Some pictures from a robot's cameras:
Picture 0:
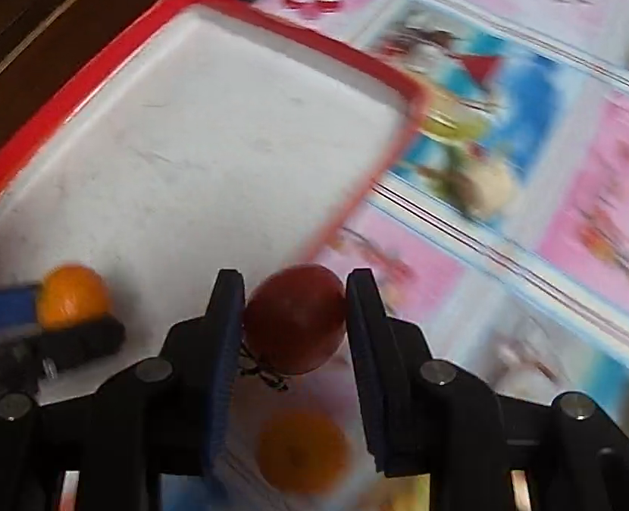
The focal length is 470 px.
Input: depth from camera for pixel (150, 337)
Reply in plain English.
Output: It's 21.1cm away.
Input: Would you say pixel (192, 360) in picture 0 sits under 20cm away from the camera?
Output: yes
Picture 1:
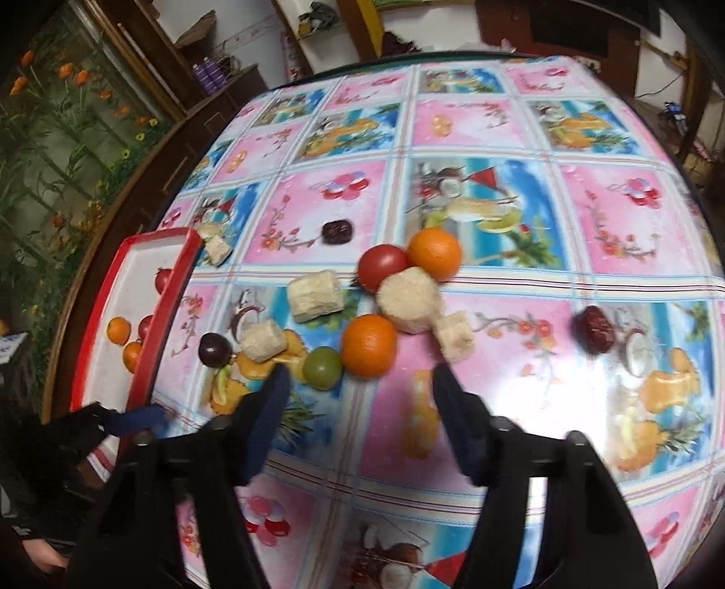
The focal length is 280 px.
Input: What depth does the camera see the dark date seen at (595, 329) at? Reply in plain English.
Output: The dark date seen at (595, 329) sits about 11.6cm away.
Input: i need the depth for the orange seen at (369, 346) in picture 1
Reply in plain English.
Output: 14.1cm or so.
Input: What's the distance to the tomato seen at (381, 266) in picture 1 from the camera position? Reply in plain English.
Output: Looks like 16.5cm.
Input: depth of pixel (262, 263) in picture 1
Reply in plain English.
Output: I'd say 23.6cm.
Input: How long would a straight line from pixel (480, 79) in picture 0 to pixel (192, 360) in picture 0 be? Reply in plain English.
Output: Straight line: 22.7cm.
